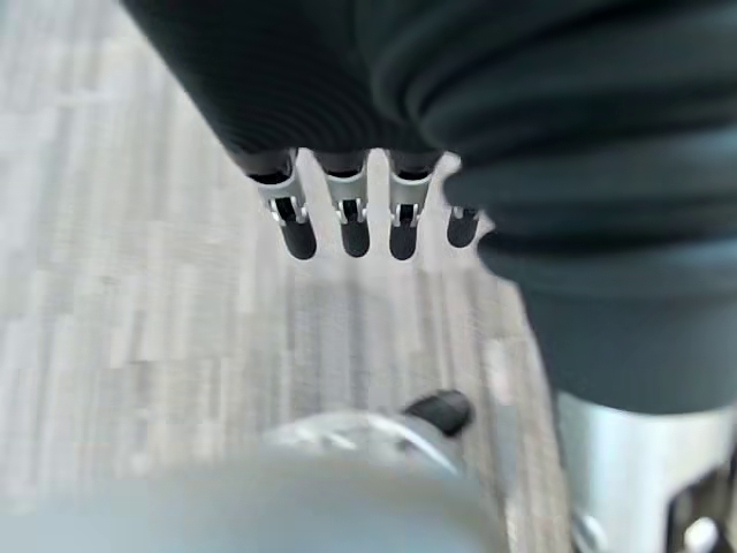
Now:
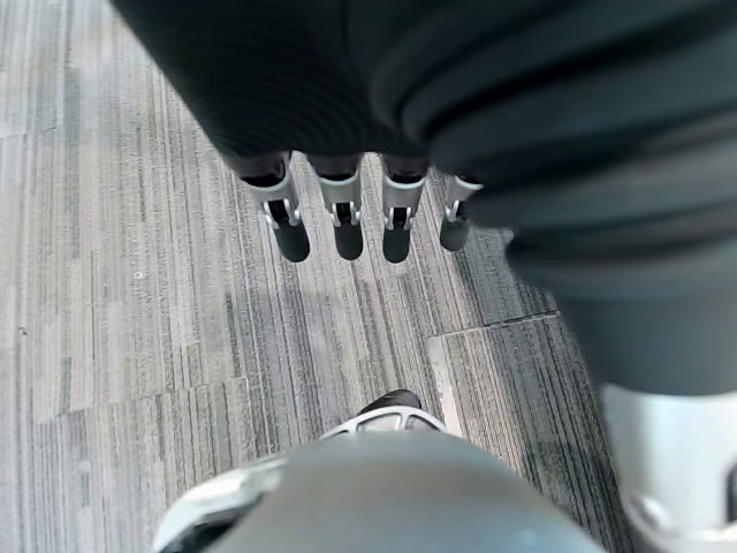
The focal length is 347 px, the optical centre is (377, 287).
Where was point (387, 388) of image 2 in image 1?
[438, 386]
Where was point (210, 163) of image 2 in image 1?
hidden
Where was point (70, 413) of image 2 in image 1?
[137, 362]
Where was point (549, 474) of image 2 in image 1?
hidden
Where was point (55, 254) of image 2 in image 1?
[140, 213]
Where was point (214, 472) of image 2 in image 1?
[260, 438]
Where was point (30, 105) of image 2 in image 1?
[130, 72]
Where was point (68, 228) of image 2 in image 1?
[153, 191]
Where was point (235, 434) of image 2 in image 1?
[282, 407]
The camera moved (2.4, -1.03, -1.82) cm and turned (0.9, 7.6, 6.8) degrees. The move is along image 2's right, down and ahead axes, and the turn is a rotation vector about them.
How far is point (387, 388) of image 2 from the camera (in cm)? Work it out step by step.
In image 1: (438, 386)
Lens distortion: small
Without the rotation = (438, 386) rotated by (-0.9, -7.6, -6.8) degrees = (403, 385)
Shift in x = 403 - 387 = 16 px
Pixels from centre = 403 - 377 = 26 px
Depth = (focal length * move right - pixels from centre * move ahead) / shift = (347 * 2.4 - 26 * (-1.82)) / 16 = (832.8 - (-47.32)) / 16 = 880.12 / 16 = 55.0 cm
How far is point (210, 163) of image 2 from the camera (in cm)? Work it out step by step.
In image 1: hidden, so can't triangulate
Depth by eye ~ 62.1 cm
